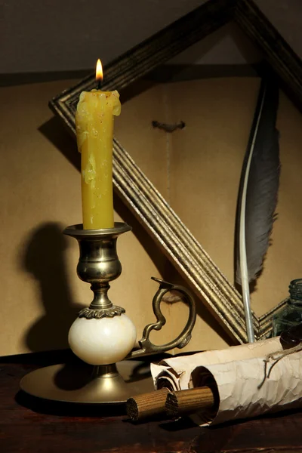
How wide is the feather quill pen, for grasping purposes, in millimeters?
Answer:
30 millimetres
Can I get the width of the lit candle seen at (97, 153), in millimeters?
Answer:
23 millimetres
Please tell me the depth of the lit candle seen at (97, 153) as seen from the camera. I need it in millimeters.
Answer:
702 millimetres
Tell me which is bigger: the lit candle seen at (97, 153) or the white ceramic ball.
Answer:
The lit candle
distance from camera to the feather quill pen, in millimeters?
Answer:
842 millimetres
